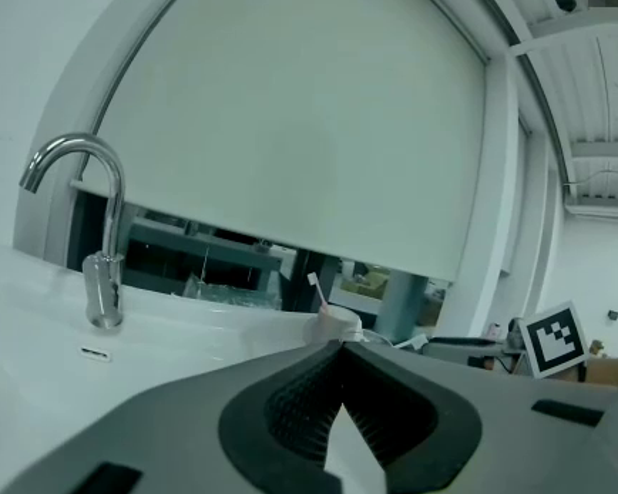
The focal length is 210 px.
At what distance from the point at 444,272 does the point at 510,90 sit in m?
1.339

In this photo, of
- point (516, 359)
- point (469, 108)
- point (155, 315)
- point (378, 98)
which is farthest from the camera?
point (469, 108)

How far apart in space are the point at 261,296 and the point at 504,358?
82.3 centimetres

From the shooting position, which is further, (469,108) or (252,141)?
(469,108)

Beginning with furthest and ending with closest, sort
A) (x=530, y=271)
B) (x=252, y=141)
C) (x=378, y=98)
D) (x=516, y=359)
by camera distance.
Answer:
(x=530, y=271) → (x=378, y=98) → (x=252, y=141) → (x=516, y=359)

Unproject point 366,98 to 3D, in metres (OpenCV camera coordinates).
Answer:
(0.192, -0.529, 0.652)

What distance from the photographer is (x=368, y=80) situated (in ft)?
2.102

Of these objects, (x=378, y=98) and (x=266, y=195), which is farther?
(x=378, y=98)

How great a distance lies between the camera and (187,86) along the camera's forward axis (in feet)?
1.487

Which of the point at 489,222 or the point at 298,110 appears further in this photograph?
the point at 489,222

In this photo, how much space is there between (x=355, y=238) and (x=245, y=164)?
0.418 m

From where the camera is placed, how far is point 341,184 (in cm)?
66.8

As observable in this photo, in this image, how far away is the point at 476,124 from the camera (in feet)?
3.108

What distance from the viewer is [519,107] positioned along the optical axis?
115.8cm

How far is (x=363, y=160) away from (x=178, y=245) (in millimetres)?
957

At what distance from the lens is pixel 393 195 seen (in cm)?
76.3

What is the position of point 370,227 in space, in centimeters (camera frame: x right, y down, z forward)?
(22.0, -7.2, 74.1)

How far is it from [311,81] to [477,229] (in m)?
1.096

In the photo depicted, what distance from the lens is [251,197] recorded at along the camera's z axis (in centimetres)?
57.2

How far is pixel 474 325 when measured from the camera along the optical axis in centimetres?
91.9

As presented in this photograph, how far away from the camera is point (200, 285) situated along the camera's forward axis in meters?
0.743

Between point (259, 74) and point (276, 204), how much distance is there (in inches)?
15.07

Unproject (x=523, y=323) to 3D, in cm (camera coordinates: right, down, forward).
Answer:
(23.7, 9.0, 16.5)
